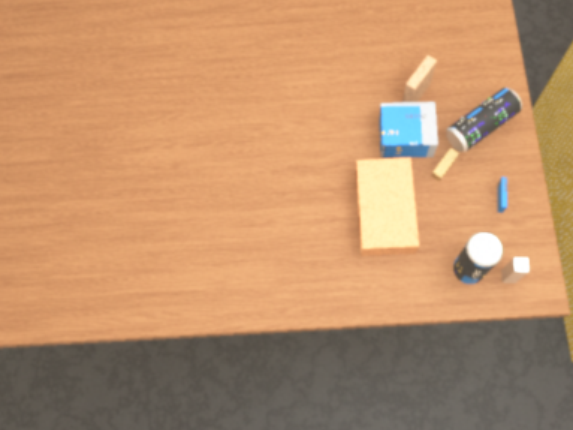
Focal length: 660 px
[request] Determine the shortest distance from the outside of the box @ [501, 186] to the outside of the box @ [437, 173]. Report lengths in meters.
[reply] 0.083
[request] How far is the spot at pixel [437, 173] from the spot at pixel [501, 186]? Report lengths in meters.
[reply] 0.109
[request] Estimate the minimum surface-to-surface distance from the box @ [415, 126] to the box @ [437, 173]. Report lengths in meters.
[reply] 0.018
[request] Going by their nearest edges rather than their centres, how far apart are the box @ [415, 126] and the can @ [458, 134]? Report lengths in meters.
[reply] 0.022
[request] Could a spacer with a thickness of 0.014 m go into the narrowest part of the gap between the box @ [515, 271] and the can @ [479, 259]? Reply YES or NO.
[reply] YES
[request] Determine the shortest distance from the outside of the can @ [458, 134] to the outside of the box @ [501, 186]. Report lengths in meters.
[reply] 0.073
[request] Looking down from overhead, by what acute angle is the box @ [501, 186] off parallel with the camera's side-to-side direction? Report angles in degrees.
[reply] 84
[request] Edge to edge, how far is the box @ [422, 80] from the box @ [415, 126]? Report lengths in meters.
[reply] 0.010
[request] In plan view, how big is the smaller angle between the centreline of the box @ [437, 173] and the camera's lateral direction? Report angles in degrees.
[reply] 52
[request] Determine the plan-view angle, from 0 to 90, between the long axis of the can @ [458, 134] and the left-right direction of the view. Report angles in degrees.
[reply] 36
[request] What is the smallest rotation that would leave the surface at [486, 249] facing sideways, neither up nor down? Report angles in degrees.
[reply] 90
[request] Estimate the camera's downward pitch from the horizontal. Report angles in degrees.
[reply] 71
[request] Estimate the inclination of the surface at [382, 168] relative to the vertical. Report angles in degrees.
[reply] 90
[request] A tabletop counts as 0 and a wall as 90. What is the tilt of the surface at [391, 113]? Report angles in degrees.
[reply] 0
